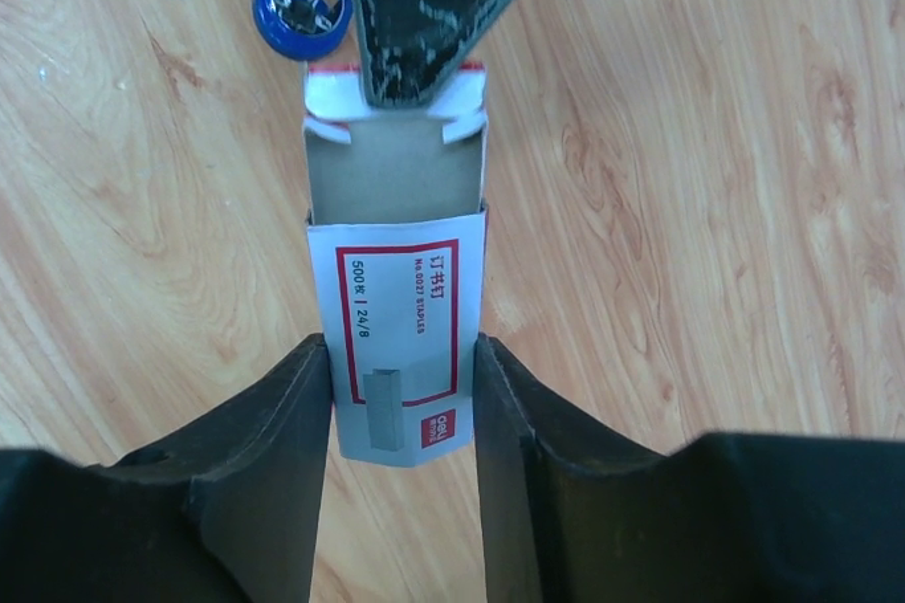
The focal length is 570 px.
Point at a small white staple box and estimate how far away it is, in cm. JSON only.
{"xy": [394, 159], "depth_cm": 11.4}
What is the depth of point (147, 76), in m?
0.208
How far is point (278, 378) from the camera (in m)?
0.110
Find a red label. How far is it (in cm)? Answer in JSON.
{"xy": [437, 427], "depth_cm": 14.5}
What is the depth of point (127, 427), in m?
0.218
